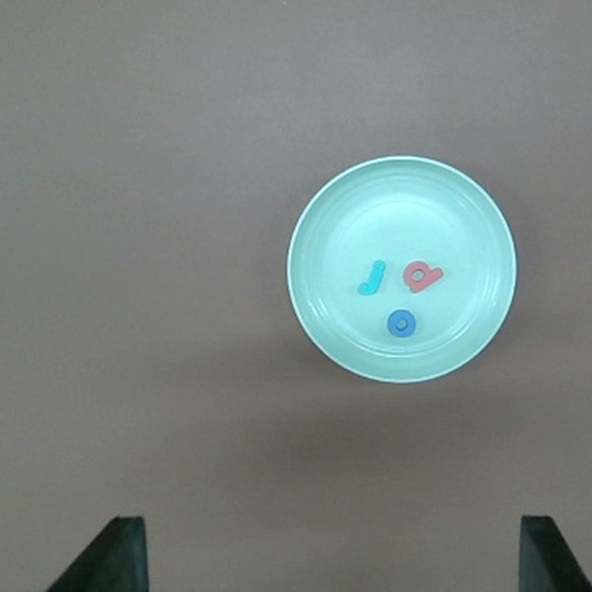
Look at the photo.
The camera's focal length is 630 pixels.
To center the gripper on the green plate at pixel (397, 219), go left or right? right
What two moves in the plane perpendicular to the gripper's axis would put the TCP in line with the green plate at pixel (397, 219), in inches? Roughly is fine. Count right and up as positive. [1, 4]
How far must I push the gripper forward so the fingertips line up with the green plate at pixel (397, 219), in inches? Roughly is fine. 16
